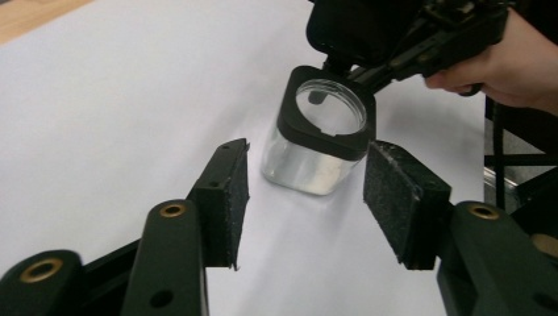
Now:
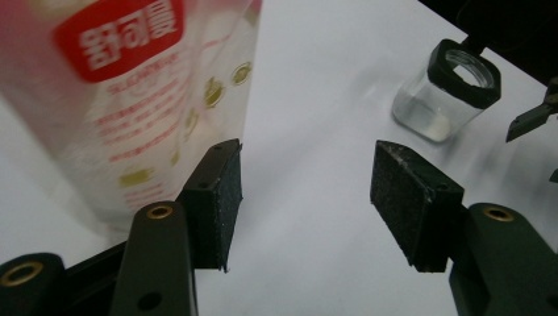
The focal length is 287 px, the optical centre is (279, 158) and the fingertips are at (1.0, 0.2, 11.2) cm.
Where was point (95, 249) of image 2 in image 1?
out of view
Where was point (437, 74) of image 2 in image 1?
[290, 131]
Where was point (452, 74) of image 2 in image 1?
[307, 127]
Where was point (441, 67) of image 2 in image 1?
[292, 122]
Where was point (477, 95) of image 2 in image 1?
[343, 148]
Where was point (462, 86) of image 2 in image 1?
[323, 139]
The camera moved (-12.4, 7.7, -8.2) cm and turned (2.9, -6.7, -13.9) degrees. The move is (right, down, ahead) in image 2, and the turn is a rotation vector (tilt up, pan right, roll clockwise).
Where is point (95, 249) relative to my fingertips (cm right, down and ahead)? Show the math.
Match in image 1: out of view, so can't triangulate
Depth by eye ≈ 19.3 cm
Right of the camera = (x − centre x) × depth / focal length = (95 − 279) × 19.3 / 287 = -12.4 cm
Down from the camera = (y − centre y) × depth / focal length = (249 − 158) × 19.3 / 287 = 6.1 cm
Offset = (right, down, depth) − fingertips = (-12.4, 6.1, 19.3) − (1.0, 0.2, 11.2) = (-13.4, 5.9, 8.1) cm
Is that point where the fingertips would close? no
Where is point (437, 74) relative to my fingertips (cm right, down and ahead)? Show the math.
Match in image 1: (290, 131)
Lens distortion: small
With the camera's turn undone = (290, 131) rotated by (-2.9, 6.7, 13.9) degrees = (328, 153)
Parallax in x = 328 − 437 = -109 px
Pixels from centre = 328 − 279 = 49 px
Depth = (focal length × move right − pixels from centre × move ahead) / parallax = (287 × (-12.4) − 49 × (-8.2)) / (-109) = (-3558.8 − (-401.8)) / (-109) = -3157 / (-109) = 29.0 cm
Right of the camera ≈ 16.2 cm
Down from the camera ≈ -8.6 cm
Offset = (right, down, depth) − fingertips = (16.2, -8.6, 29.0) − (1.0, 0.2, 11.2) = (15.2, -8.8, 17.8) cm
Is that point where the fingertips would close? no
